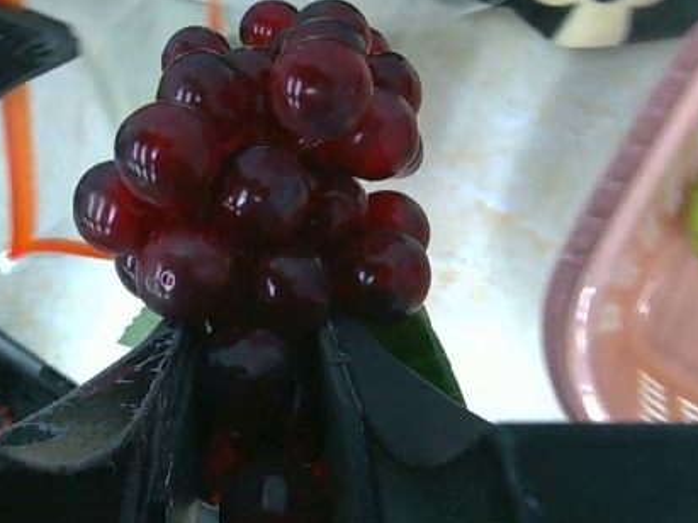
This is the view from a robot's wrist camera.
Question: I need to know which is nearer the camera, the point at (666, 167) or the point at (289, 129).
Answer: The point at (289, 129)

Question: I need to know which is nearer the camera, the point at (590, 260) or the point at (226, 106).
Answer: The point at (226, 106)

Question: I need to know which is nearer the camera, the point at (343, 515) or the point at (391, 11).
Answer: The point at (343, 515)

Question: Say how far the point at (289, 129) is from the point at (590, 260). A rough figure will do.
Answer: 6 in

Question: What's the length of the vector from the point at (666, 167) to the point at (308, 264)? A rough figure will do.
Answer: 7 in

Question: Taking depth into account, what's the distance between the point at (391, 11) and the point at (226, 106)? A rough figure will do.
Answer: 15 in

